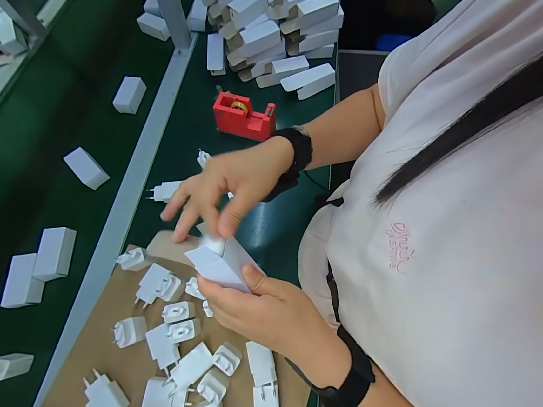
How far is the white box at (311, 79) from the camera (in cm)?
62.5
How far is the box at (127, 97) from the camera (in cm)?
62.2
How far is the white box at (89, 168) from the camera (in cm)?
54.1
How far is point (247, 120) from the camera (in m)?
0.531
